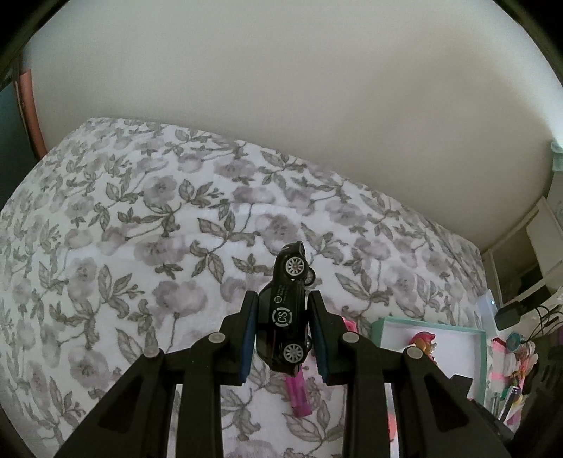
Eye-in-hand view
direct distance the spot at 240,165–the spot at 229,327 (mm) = 345
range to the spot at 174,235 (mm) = 273
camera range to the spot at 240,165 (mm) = 377
